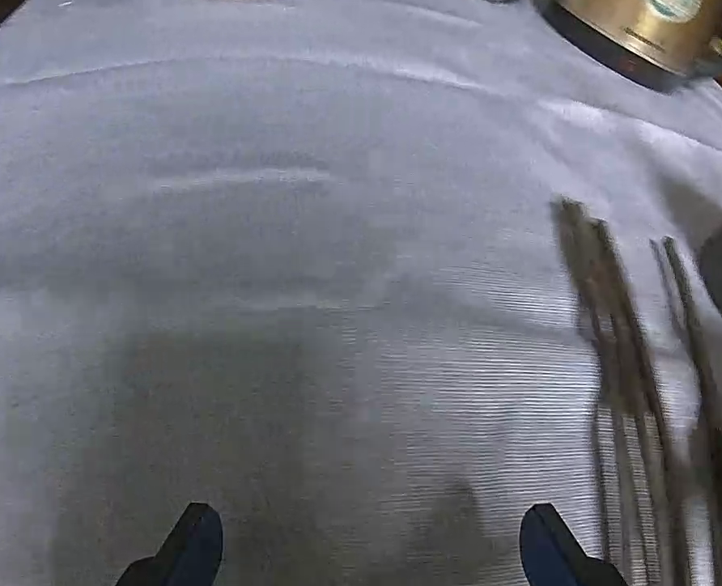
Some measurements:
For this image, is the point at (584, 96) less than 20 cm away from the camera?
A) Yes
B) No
B)
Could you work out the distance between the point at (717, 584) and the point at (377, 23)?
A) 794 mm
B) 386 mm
B)
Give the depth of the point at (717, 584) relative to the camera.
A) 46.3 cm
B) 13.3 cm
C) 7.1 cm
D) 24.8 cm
B)
